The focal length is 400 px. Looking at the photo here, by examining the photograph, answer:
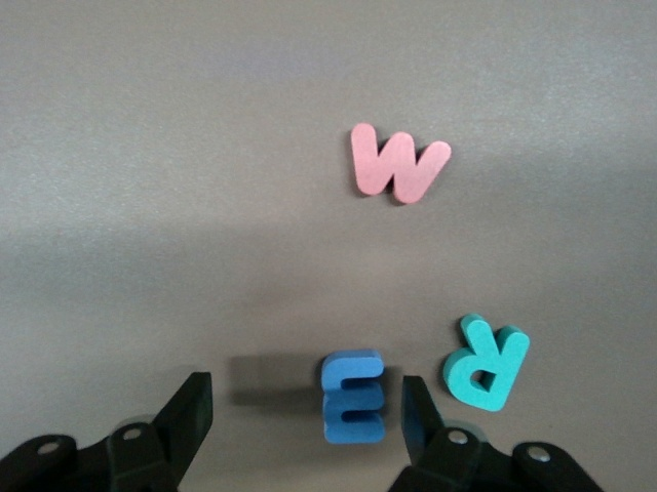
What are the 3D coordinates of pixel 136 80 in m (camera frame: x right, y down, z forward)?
(-0.072, -0.062, 0.145)

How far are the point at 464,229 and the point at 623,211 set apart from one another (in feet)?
0.20

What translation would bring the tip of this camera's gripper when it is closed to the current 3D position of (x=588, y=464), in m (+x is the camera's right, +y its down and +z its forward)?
(0.119, 0.028, 0.002)

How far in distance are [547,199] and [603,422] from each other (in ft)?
0.32

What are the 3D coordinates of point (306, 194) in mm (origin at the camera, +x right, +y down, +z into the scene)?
(-10, -21, 150)

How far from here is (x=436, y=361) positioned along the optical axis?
0.16 meters

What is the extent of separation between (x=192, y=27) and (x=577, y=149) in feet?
0.49

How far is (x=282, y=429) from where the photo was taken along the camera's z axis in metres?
0.17

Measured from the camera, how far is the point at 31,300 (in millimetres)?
157

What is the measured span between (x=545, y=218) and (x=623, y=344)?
0.203 ft

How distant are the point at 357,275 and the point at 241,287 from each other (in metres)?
0.05

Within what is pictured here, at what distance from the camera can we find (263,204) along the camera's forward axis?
0.15m

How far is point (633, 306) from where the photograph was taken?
156 millimetres

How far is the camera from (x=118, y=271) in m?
0.15

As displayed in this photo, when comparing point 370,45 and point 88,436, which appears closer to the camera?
point 370,45

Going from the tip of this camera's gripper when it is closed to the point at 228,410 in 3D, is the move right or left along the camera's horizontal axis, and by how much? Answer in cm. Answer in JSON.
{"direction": "left", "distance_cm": 3.2}

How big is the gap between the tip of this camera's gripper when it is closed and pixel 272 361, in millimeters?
22

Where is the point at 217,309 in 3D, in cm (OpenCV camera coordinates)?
(-4.5, 2.3, 15.7)

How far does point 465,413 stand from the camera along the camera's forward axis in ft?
0.54

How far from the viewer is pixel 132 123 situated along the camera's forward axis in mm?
147

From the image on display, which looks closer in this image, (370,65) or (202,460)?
(370,65)

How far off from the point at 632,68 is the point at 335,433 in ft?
0.58

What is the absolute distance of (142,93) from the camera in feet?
0.48

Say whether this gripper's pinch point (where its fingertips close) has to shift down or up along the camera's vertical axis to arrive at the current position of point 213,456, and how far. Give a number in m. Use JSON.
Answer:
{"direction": "down", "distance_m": 0.025}
